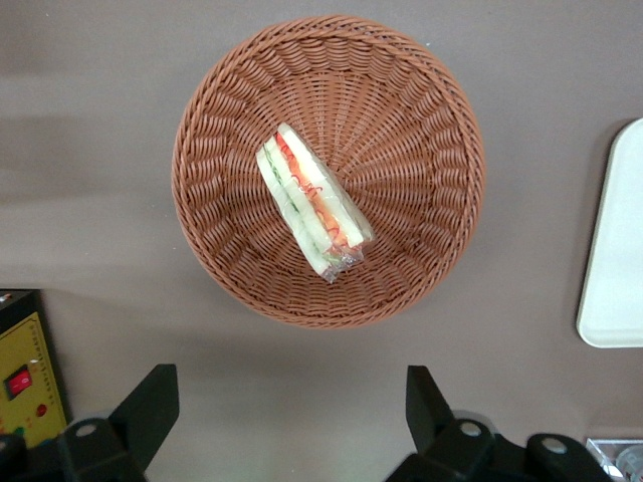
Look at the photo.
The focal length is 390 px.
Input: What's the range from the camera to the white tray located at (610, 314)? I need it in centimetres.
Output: 45.9 cm
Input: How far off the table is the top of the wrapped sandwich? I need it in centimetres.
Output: 13.3 cm
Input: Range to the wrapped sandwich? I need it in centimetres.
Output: 31.1 cm
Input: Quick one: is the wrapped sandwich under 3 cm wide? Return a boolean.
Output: false
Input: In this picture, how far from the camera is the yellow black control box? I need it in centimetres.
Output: 45.0 cm
